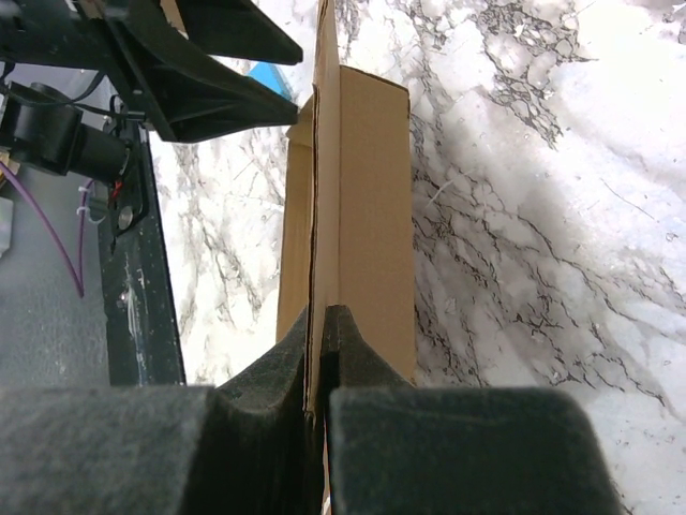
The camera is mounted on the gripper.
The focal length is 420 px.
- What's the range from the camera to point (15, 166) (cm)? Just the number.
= 78.4
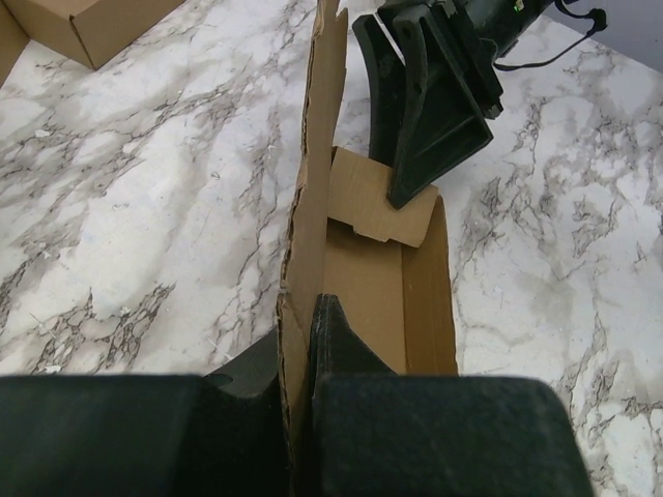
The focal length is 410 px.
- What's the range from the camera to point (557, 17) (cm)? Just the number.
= 53.2
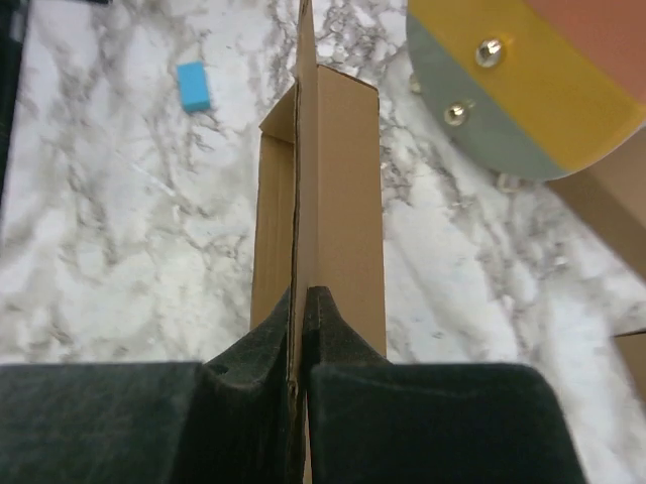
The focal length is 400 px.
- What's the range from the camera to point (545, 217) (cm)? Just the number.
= 41.4
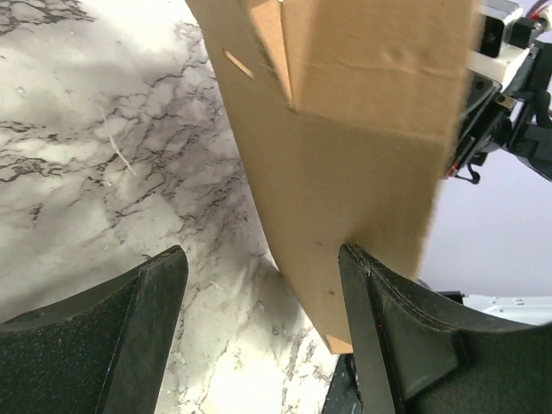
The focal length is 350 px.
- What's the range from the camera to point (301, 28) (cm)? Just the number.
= 10.2
